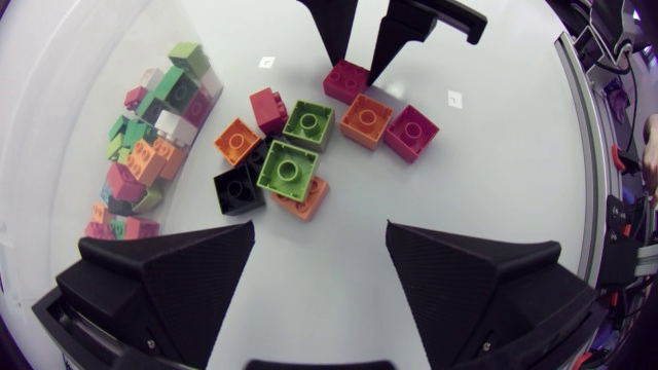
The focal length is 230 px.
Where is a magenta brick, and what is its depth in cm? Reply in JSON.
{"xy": [409, 134], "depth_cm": 17.6}
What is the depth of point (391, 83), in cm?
20.2
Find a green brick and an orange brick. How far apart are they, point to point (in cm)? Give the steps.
Green brick: pixel (291, 162), depth ~ 14.8 cm
Orange brick: pixel (239, 139), depth ~ 18.6 cm
Offset across the image ~ 5.3 cm
Depth offset = 18.6 - 14.8 = 3.8 cm
Straight-line distance = sqrt(offset across the image**2 + depth offset**2) = sqrt(5.3**2 + 3.8**2) = 6.5 cm
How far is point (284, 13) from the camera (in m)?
0.249
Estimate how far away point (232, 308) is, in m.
0.165
